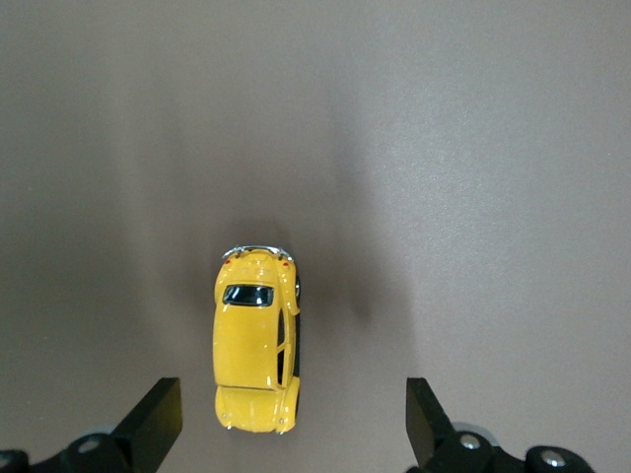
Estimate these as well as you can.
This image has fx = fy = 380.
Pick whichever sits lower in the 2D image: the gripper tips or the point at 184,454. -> The point at 184,454.
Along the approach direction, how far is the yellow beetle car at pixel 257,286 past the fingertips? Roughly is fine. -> 0.04 m.
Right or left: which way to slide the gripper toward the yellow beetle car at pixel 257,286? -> Left.
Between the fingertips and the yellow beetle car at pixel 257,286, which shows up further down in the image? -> The fingertips.
